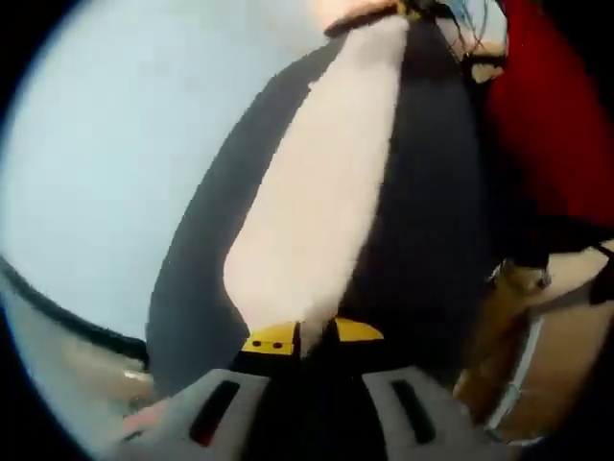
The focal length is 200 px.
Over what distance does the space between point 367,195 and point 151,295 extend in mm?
715

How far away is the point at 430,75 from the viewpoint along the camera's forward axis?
0.16 metres

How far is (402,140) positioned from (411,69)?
14.8 centimetres

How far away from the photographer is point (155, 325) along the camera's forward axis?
14.66 inches

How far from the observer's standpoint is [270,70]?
70.5 centimetres

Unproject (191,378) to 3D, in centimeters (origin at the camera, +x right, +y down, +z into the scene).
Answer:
(-17.2, 21.1, 19.2)

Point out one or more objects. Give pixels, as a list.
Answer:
- red garment [547,125]
- white table [116,144]
- towel [317,221]

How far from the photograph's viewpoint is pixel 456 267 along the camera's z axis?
0.301 ft

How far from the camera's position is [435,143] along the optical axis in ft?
0.42

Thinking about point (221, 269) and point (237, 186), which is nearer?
point (221, 269)

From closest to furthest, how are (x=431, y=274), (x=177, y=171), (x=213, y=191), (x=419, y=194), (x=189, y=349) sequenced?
(x=431, y=274) < (x=419, y=194) < (x=189, y=349) < (x=213, y=191) < (x=177, y=171)

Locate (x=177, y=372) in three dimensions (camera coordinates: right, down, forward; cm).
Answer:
(-22.5, 23.7, 22.1)

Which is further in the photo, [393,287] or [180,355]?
[180,355]

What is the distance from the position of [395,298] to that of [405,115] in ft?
0.53

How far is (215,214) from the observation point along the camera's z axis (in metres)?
0.34

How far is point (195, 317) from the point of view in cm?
24.4

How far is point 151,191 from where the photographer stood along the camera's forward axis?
1.554 ft
